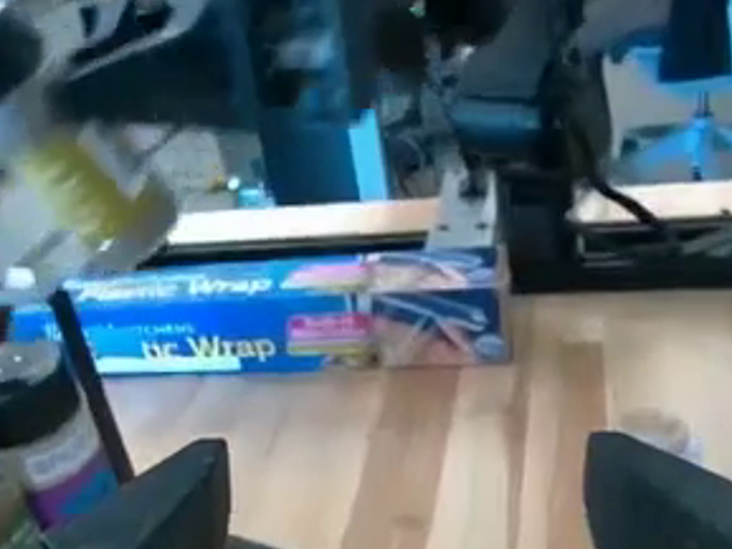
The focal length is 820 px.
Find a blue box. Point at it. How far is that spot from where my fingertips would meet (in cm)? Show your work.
Where the fingertips would meet: pixel (400, 471), depth ≈ 11.0 cm
Blue box: pixel (388, 309), depth ≈ 51.8 cm
Ahead = object depth - fingertip depth = 51.8 - 11.0 = 40.8 cm
Right of the fingertips ≈ 3.0 cm
Down from the fingertips ≈ -3.1 cm
Straight-line distance = √(ahead² + right² + down²) = √(40.8² + 3.0² + (-3.1)²) = 41.0 cm
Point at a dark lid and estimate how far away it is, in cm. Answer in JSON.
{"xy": [18, 398], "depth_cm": 29.6}
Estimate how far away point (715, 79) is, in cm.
193.8
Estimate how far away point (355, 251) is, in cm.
66.6
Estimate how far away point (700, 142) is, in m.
2.17
